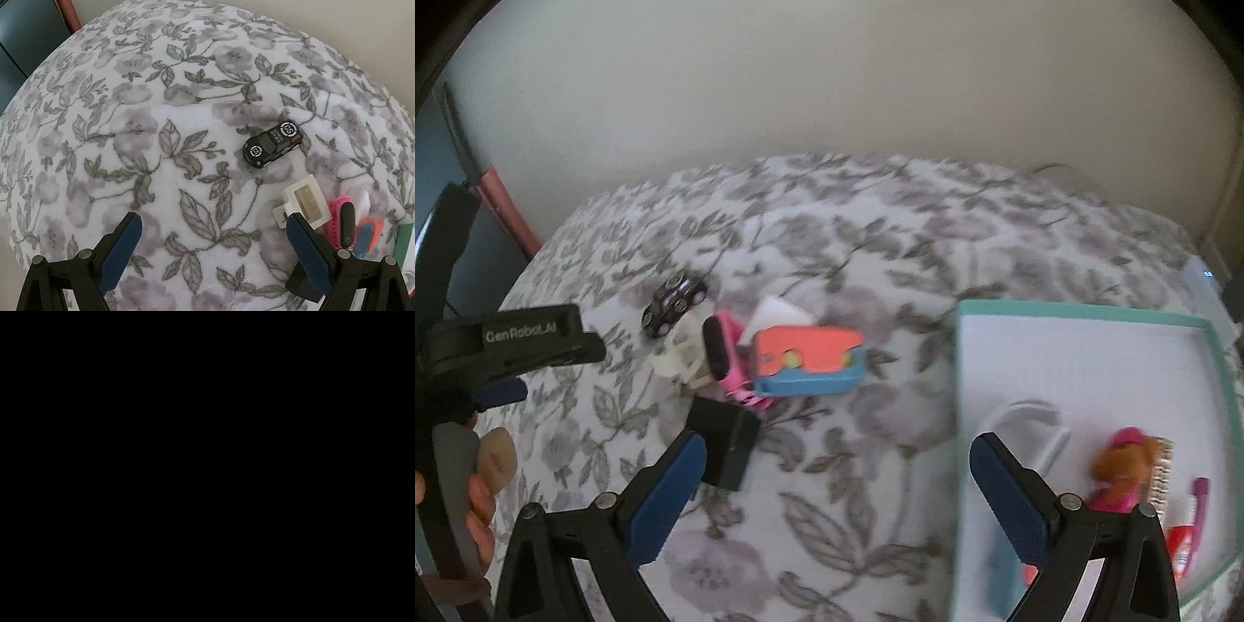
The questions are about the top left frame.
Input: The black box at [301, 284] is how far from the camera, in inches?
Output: Its depth is about 5.3 inches.
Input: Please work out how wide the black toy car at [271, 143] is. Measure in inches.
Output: I'd put it at 1.3 inches.
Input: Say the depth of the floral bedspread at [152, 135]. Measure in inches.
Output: Somewhere near 8.6 inches.
